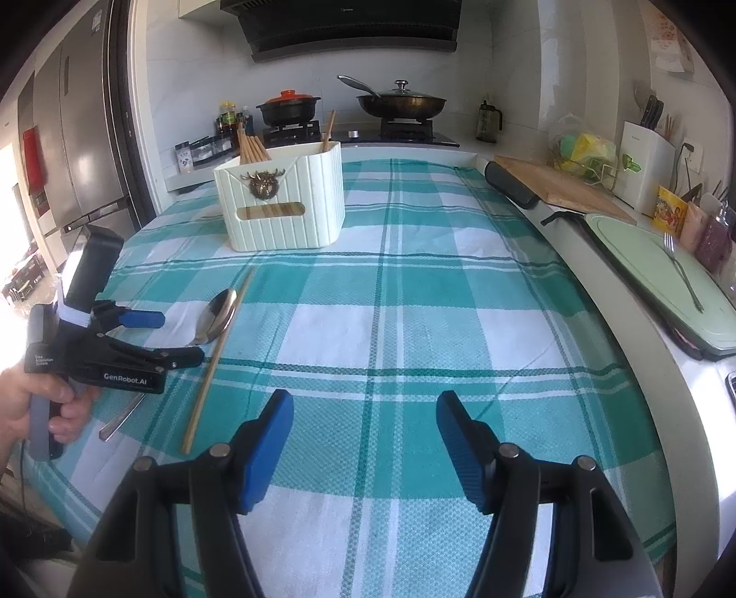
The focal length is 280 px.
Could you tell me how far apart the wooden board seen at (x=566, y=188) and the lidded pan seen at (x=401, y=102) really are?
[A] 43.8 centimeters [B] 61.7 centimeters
B
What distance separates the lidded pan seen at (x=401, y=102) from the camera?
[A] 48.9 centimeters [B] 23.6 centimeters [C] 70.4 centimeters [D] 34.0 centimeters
C
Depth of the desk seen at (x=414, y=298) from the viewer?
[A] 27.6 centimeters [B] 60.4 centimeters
A
